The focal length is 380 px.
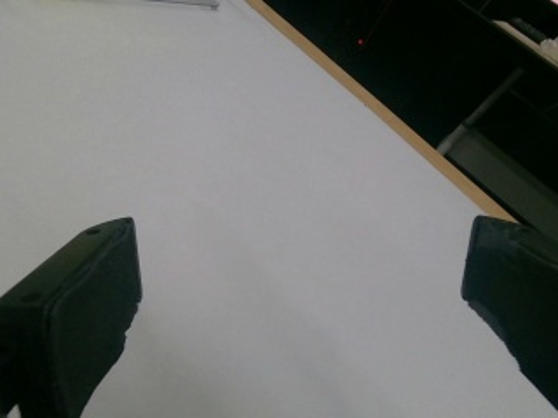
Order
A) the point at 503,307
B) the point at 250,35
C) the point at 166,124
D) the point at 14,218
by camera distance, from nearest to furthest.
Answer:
the point at 503,307
the point at 14,218
the point at 166,124
the point at 250,35

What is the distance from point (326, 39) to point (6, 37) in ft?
5.155

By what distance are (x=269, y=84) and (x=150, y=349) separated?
0.275 m

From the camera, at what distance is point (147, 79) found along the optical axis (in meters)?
0.280

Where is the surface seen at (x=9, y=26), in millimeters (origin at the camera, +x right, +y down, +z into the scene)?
(-181, -123, 248)

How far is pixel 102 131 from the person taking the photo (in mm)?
224

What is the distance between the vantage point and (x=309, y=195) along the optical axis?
274 millimetres

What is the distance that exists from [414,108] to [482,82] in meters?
0.292

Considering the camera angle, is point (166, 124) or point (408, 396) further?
point (166, 124)

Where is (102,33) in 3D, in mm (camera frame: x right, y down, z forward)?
(-138, -137, 291)

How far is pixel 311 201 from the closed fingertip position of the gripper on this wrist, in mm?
160

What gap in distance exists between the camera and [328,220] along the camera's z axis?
0.875 ft

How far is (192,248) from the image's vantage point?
7.81 inches

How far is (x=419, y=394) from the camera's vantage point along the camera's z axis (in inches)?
8.01

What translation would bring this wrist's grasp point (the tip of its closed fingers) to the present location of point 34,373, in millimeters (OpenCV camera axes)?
(-45, 19, -54)

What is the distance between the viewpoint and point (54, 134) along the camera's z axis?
205mm

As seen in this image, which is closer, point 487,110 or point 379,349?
point 379,349

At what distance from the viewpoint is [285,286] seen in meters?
0.210

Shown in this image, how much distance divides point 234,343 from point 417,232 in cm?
19.3

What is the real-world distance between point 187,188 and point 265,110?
134 millimetres

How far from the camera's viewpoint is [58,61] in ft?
0.810

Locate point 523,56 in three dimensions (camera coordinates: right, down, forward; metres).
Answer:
(0.610, -0.381, 0.952)

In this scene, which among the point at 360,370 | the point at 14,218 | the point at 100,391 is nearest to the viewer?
the point at 100,391

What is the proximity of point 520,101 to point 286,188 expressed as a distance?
5.048 feet

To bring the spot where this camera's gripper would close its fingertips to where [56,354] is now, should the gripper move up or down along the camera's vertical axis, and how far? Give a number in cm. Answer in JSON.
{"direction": "down", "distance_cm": 1.7}

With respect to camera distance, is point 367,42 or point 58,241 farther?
point 367,42

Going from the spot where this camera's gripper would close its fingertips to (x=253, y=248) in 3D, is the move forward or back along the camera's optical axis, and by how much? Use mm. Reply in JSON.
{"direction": "forward", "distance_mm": 105}
